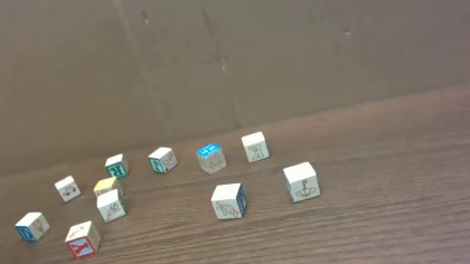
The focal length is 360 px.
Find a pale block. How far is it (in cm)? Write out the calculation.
Location: (300, 175)
Opposite edges: (297, 165), (306, 199)
Apparent size = sqrt((306 - 297)**2 + (199 - 165)**2) = 35 px
True size ~ 3.8 cm
Distance from the camera = focal length * true size / apparent size = 360 * 3.8 / 35 = 39.1 cm
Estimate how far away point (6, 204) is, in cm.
70.3
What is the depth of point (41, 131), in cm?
78.6
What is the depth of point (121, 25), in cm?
60.9
